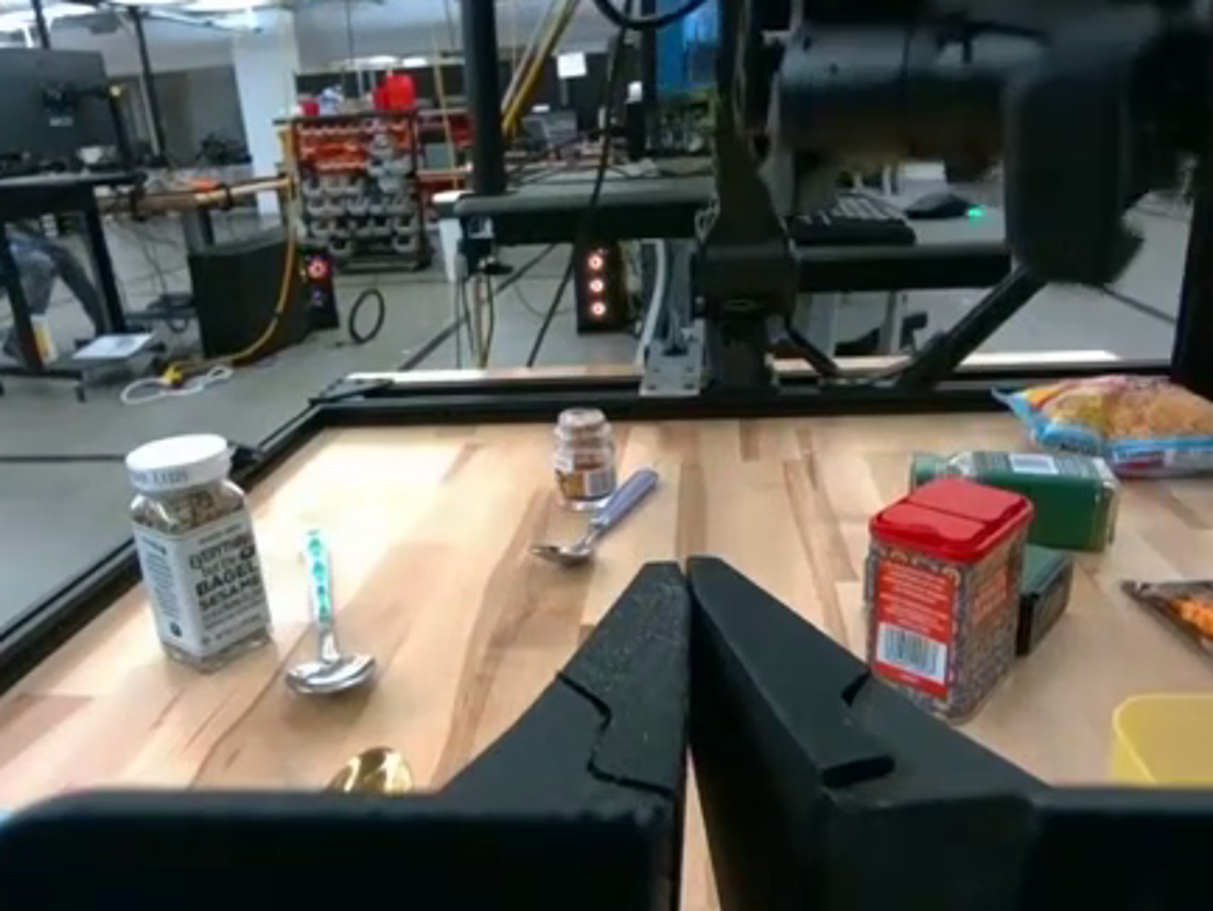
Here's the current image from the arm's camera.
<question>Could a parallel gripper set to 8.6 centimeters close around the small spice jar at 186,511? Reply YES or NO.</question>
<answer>YES</answer>
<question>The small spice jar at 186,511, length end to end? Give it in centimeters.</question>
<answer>11.5 centimeters end to end.</answer>
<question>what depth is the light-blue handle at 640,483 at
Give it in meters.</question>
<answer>Maybe 0.617 meters.</answer>
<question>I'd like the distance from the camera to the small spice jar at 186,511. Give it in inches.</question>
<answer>The small spice jar at 186,511 sits about 16.7 inches away.</answer>
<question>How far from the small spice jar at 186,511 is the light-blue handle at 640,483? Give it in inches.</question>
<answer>The distance is about 11.6 inches.</answer>
